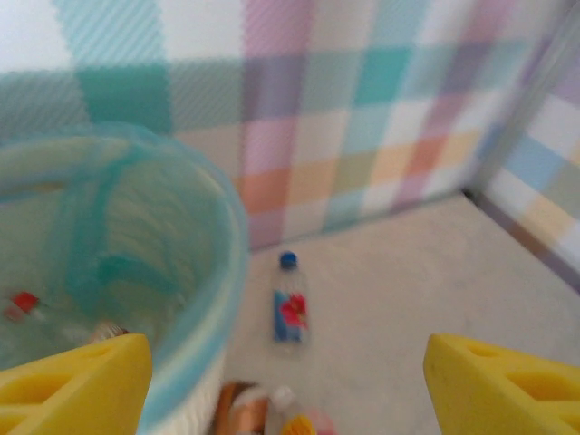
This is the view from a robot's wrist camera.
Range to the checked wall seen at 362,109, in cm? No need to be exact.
It's about 55 cm away.
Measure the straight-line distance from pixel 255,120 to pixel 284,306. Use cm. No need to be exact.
roughly 26 cm
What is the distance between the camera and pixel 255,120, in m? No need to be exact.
The depth is 0.48 m.
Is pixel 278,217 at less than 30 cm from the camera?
No
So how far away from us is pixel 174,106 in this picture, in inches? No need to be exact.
Approximately 16 in.
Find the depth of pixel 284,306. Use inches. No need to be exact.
Estimated at 20 in.
